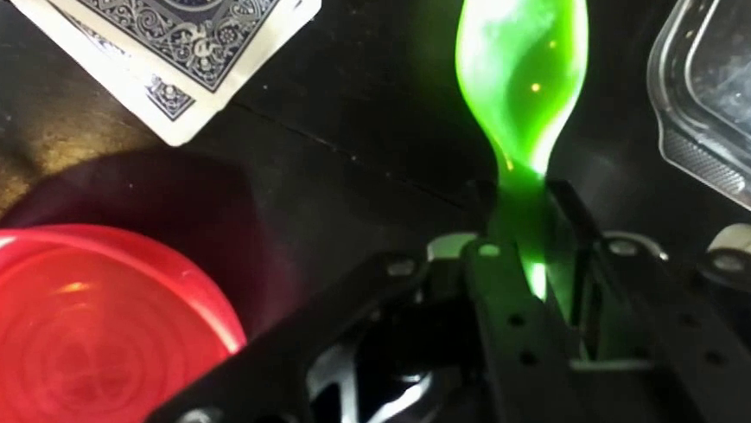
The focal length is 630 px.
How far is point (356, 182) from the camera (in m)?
0.207
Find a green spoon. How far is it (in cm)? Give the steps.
Position in the image: (523, 16)
Endpoints: (464, 98), (568, 115)
Apparent size = sqrt((568 - 464)^2 + (115 - 98)^2) = 105 px
True size ≈ 2.6 cm
Distance = focal length * true size / apparent size = 630 * 2.6 / 105 = 15.6 cm
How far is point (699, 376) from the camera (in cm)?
8.5
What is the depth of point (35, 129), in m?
0.193
